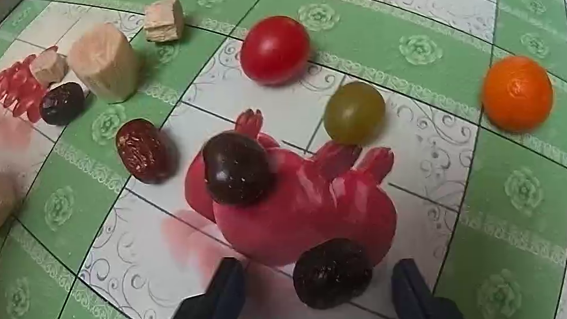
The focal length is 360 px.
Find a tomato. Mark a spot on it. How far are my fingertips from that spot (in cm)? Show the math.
Where the fingertips would meet: at (316, 272), depth ≈ 12.9 cm
Tomato: at (274, 49), depth ≈ 14.2 cm
Forward = object depth - fingertip depth = 14.2 - 12.9 = 1.3 cm
Right of the fingertips ≈ -1.8 cm
Down from the fingertips ≈ -8.9 cm
Total distance = sqrt(forward^2 + right^2 + down^2) = sqrt(1.3^2 + (-1.8)^2 + (-8.9)^2) = 9.2 cm
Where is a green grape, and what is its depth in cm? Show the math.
Position in the image: (353, 112)
Opposite edges: (344, 144), (368, 84)
Span in pixels = sqrt((368 - 344)^2 + (144 - 84)^2) = 65 px
Physical span ≈ 2.6 cm
Distance = focal length * physical span / span in pixels = 360 * 2.6 / 65 = 14.4 cm
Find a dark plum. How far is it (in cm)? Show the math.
Position in the image: (330, 271)
Opposite edges: (295, 290), (368, 257)
Span in pixels = sqrt((368 - 295)^2 + (290 - 257)^2) = 80 px
Physical span ≈ 2.6 cm
Distance = focal length * physical span / span in pixels = 360 * 2.6 / 80 = 11.7 cm
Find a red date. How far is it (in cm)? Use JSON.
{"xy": [143, 150], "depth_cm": 13.1}
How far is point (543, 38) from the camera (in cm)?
17.8
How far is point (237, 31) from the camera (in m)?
0.178
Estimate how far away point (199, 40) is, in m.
0.176
